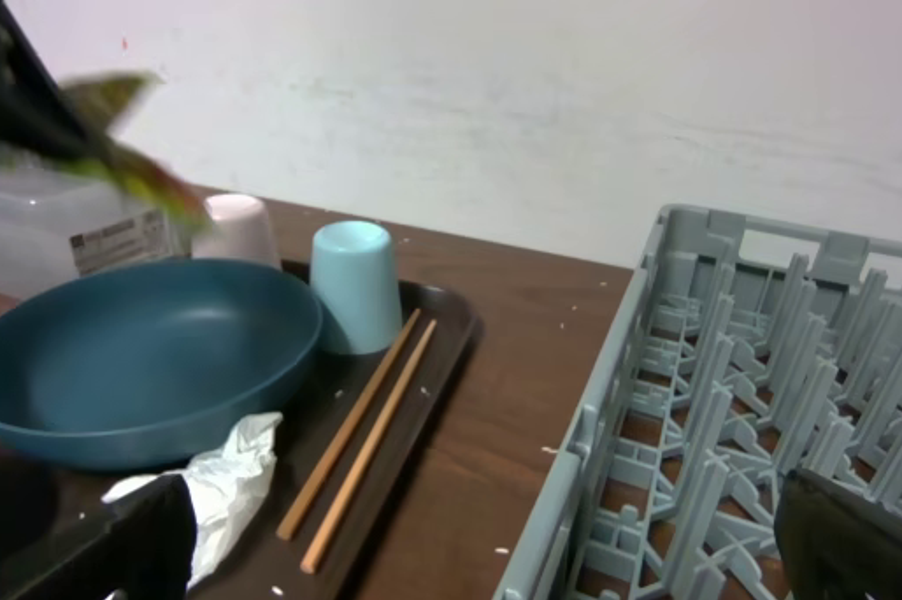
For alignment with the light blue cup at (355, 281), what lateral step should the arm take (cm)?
9.7 centimetres left
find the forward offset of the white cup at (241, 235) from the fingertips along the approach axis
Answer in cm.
approximately 35.6 centimetres
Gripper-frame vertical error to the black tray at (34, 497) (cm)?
14.0 centimetres down
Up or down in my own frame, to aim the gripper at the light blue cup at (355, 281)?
down
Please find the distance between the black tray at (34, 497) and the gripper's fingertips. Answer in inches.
approximately 12.5 inches
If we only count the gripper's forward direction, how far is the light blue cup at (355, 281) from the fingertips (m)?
approximately 0.307 metres
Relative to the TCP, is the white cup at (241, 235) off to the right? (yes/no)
no
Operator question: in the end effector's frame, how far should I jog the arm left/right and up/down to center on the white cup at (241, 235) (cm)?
19.5 centimetres left, 5.8 centimetres down
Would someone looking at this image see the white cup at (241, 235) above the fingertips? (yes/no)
yes
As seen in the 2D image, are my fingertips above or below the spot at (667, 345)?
below
